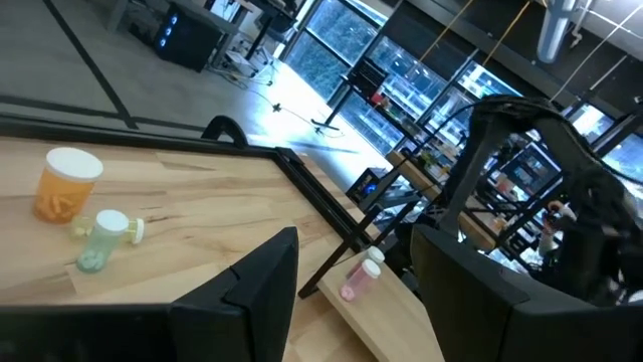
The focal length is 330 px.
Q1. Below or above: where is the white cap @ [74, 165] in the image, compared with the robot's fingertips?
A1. Above.

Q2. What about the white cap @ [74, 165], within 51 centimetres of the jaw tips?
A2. Yes.

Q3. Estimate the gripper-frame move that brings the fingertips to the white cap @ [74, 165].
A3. 24.9 centimetres left, 3.3 centimetres down and 19.7 centimetres forward.

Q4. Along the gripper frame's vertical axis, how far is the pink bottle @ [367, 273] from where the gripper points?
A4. 19.9 centimetres down.

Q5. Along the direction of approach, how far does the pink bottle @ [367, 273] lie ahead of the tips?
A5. 26.5 centimetres.

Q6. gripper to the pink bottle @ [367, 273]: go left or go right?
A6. Right.

